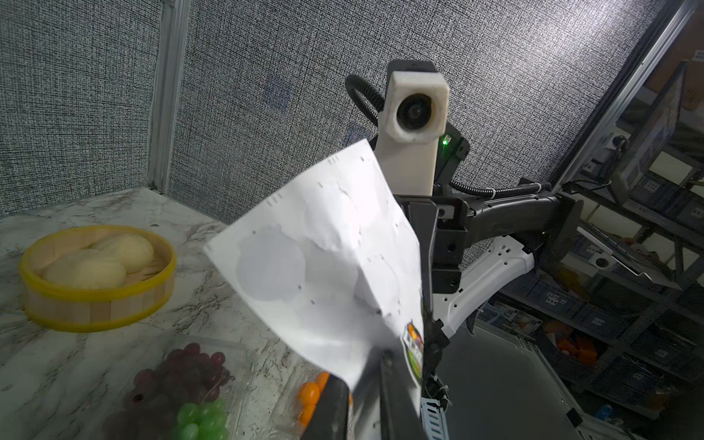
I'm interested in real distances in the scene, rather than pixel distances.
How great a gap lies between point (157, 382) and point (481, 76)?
76.3 cm

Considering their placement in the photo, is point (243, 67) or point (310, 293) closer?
point (310, 293)

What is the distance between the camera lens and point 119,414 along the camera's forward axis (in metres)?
0.226

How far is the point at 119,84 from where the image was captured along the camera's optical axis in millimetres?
527

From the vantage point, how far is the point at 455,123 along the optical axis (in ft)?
2.013

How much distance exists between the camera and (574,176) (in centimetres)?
61.0

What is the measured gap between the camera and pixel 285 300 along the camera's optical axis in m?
0.069

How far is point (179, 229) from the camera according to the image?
56.7 centimetres

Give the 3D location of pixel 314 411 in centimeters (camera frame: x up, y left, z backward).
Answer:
(-4.7, 1.2, -6.6)

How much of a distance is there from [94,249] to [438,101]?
0.493 meters

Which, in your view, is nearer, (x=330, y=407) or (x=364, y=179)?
(x=330, y=407)

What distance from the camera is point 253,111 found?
0.635 m

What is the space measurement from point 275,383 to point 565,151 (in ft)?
2.625

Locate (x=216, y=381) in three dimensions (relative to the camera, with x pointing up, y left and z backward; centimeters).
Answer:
(-17.6, 17.2, -29.3)

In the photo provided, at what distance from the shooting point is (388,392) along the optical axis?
0.235ft

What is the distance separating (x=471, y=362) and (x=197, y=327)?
0.614 metres

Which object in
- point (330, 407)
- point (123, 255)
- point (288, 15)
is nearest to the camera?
point (330, 407)

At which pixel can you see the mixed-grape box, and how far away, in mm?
(182, 384), 266 mm
